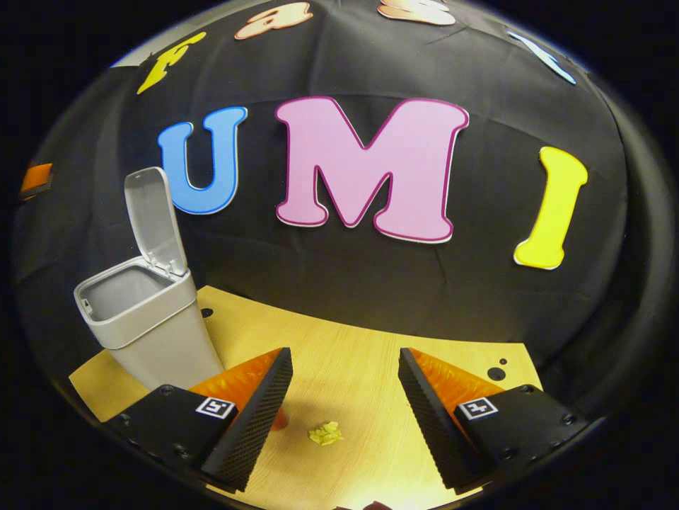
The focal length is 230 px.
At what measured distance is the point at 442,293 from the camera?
1.522 ft

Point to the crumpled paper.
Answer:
(325, 433)

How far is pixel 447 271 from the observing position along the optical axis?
1.414 ft

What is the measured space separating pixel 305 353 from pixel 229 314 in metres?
0.267

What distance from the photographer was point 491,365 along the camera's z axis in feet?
1.390

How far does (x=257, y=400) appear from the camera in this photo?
0.252 feet

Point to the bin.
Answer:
(148,322)

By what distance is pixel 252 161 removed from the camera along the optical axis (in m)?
0.418

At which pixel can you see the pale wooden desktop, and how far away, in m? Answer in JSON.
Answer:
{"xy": [350, 354], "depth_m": 0.487}

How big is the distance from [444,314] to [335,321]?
292 millimetres

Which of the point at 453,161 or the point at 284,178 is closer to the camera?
the point at 453,161

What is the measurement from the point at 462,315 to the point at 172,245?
24.53 inches

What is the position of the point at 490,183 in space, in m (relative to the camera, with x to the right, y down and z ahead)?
(0.270, -0.147, 0.322)

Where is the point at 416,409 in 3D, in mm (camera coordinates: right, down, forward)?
(41, 91, 88)

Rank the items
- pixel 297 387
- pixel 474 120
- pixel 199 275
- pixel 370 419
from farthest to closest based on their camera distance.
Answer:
pixel 199 275 → pixel 297 387 → pixel 370 419 → pixel 474 120

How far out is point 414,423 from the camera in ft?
0.972

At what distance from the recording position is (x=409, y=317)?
527 millimetres

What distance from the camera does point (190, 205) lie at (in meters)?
0.487

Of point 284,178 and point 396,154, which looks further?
point 284,178

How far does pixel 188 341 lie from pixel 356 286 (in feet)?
1.225
